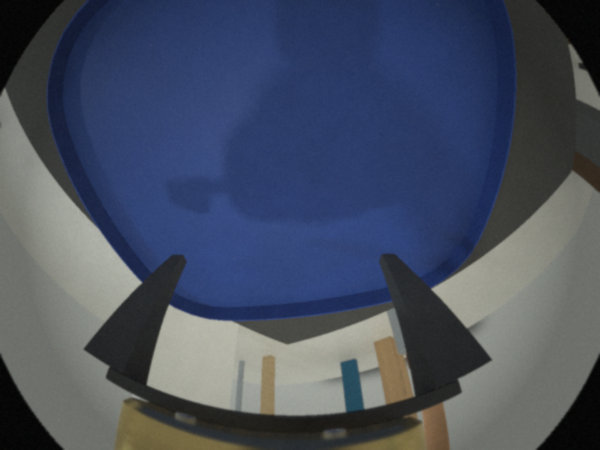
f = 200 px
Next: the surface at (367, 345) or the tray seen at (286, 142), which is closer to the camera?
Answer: the tray seen at (286, 142)
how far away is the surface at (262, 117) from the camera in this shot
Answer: 9.1 centimetres
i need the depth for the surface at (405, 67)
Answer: 7.2 centimetres
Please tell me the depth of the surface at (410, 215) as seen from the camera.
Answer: 13.1 centimetres
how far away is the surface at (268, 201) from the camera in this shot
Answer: 12.1 centimetres
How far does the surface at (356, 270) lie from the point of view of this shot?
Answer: 16.5 centimetres
